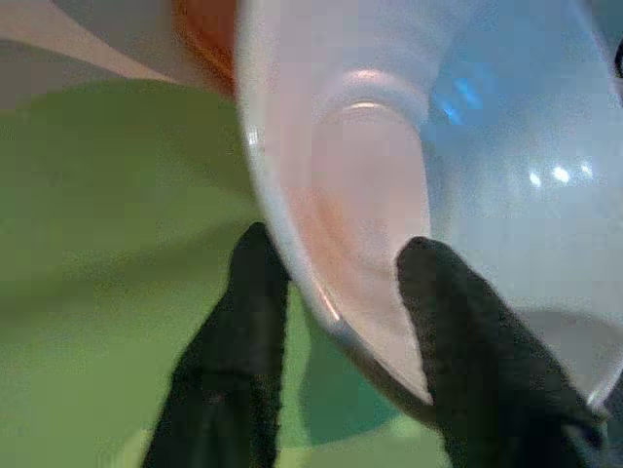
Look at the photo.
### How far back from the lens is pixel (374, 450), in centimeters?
About 13.5 cm from the camera.

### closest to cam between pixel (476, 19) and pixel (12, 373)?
Pixel (12, 373) is closer to the camera.

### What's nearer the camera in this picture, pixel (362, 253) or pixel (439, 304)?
pixel (439, 304)

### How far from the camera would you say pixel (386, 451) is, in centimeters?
About 13.6 cm from the camera.

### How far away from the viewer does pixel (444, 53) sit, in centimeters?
Close to 14.4 cm.

